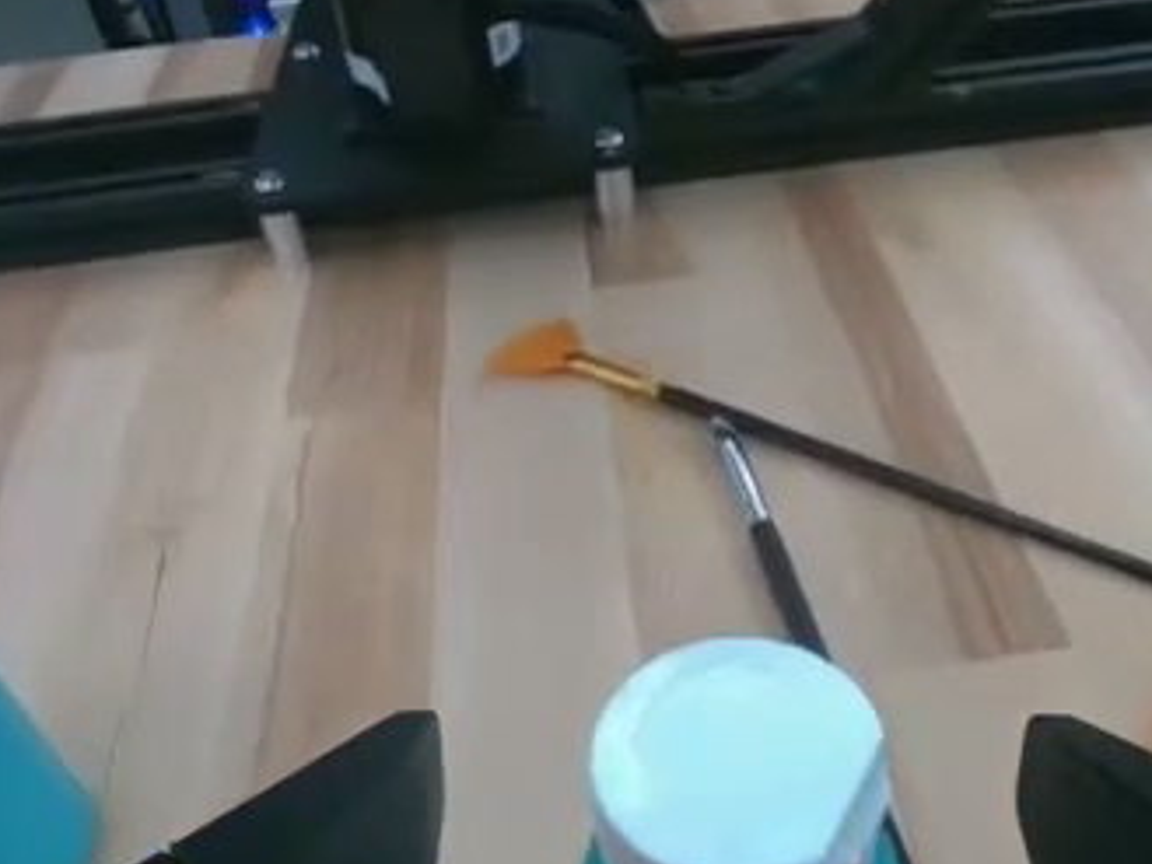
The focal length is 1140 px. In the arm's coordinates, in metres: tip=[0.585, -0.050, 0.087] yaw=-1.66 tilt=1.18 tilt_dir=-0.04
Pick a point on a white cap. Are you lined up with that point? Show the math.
White cap: pixel (740, 795)
Going straight down, the gripper lands at: (764, 765)
Error right in the image: about -0.002 m
Error up in the image: about -0.008 m
Image right, in the arm's axes = (cos(yaw), sin(yaw)) = (cos(-1.66), sin(-1.66)) = (-0.089, -0.996)
Image up, in the arm's axes = (-sin(yaw), cos(yaw)) = (0.996, -0.089)
Move = error right * image right + error up * image up = -0.002 * (-0.089, -0.996) + (-0.008) * (0.996, -0.089) = (-0.008, 0.003) m
Target = tip + move = (0.585, -0.050) + (-0.008, 0.003) = (0.577, -0.047) m
Length of the move = sqrt((-0.008)^2 + 0.003^2) = 0.009 m
Lined up (within 0.02 m)? 0.009 < 0.02, so yes
